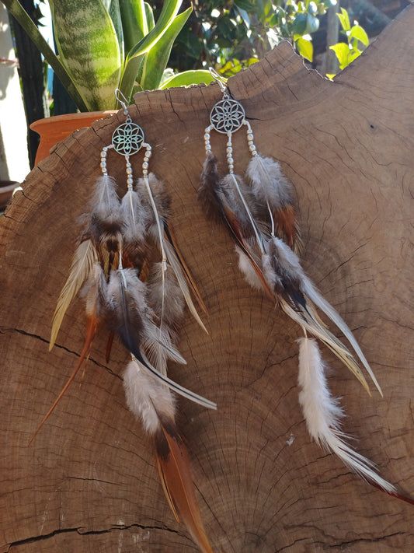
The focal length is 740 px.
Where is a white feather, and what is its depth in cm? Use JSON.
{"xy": [318, 299], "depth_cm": 43.9}
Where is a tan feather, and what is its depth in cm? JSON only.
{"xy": [73, 283], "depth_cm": 44.8}
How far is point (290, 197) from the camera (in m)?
0.46
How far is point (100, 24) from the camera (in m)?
0.52
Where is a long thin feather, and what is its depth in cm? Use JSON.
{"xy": [91, 329], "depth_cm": 43.7}
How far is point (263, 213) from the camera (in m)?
0.47
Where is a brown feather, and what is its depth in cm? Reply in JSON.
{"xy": [82, 358], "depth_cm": 43.3}
